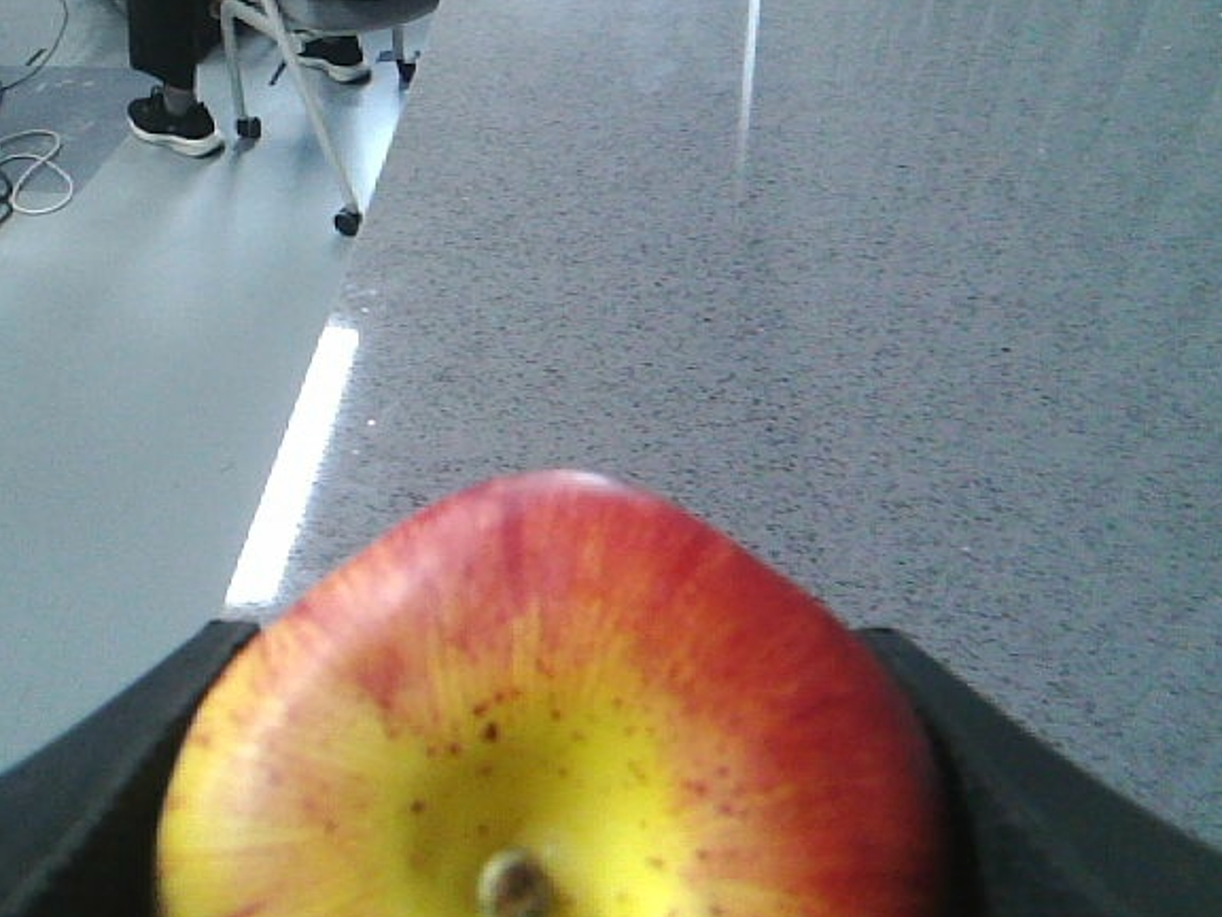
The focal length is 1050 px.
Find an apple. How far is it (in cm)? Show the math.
Position in the image: (552, 741)
Opposite edges: (191, 725), (919, 725)
Span in pixels = 919 - 191 = 728 px
Real span: about 6.3 cm
Distance = focal length * real span / span in pixels = 1050 * 6.3 / 728 = 9.1 cm
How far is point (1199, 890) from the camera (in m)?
0.069
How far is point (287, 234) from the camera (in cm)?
224.0
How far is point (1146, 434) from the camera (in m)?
0.518
